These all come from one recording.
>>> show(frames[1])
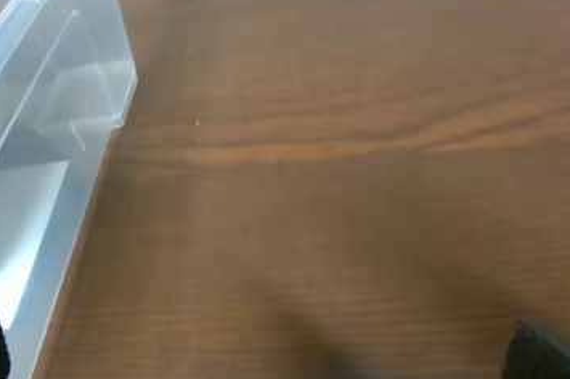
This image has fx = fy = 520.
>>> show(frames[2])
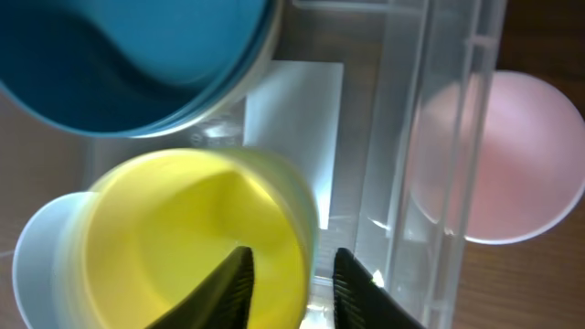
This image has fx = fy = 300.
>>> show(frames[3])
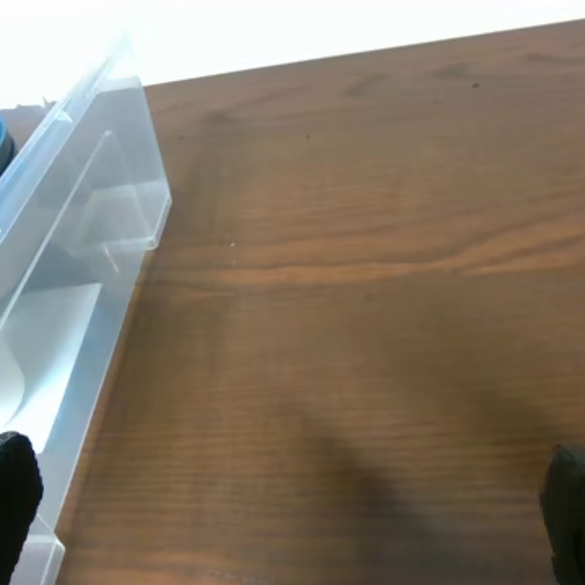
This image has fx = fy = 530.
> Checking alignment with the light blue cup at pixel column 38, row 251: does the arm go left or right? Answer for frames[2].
Left.
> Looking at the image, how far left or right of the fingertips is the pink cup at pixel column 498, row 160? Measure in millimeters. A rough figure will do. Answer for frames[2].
144 mm right.
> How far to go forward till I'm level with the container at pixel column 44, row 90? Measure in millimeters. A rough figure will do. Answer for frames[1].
~182 mm.
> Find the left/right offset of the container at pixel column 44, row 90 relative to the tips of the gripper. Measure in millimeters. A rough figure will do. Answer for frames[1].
103 mm left.
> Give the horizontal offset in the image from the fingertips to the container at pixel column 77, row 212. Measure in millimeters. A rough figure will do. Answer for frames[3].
104 mm left.
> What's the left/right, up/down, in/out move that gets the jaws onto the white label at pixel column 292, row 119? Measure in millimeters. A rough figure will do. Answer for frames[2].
1 mm right, 10 mm up and 141 mm forward.
